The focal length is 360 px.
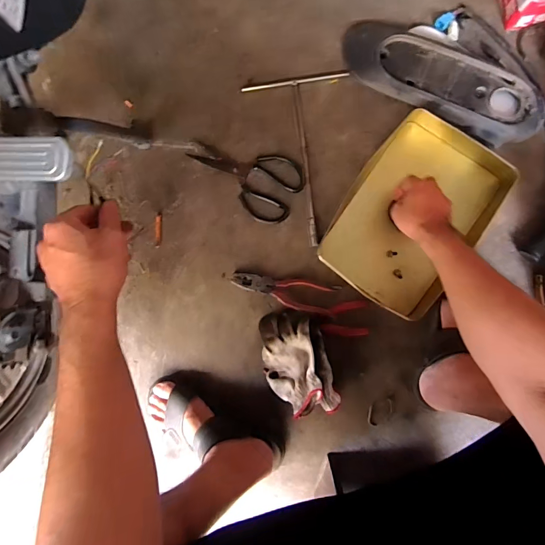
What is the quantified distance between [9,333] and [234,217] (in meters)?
0.378

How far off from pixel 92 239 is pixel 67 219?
0.121ft

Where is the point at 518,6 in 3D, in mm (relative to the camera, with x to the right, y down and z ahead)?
(418, -453, 576)

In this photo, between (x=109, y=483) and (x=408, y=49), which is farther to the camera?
(x=408, y=49)

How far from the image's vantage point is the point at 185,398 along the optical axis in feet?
2.227

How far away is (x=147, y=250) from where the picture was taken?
2.230ft

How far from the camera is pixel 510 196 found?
0.619m

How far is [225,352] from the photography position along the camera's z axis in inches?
26.69

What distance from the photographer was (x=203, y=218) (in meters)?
0.672

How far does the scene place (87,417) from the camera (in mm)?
302

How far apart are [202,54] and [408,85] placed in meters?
0.383

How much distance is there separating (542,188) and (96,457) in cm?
73.8

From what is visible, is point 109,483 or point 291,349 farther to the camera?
point 291,349

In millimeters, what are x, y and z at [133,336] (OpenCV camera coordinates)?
(-254, 118, 687)

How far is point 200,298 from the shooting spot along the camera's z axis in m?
0.674

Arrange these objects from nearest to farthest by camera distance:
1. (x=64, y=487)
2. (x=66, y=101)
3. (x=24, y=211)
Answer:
(x=64, y=487) < (x=24, y=211) < (x=66, y=101)

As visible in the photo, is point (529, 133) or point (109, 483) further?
point (529, 133)

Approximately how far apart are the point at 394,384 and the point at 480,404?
0.166 m

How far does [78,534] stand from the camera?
0.268 m

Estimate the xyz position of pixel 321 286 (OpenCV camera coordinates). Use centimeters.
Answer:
(9.0, 2.5, 64.4)

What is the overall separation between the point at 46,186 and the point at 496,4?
0.781 meters

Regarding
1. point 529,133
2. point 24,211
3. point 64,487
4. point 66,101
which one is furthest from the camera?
point 66,101

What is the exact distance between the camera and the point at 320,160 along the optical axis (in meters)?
0.640
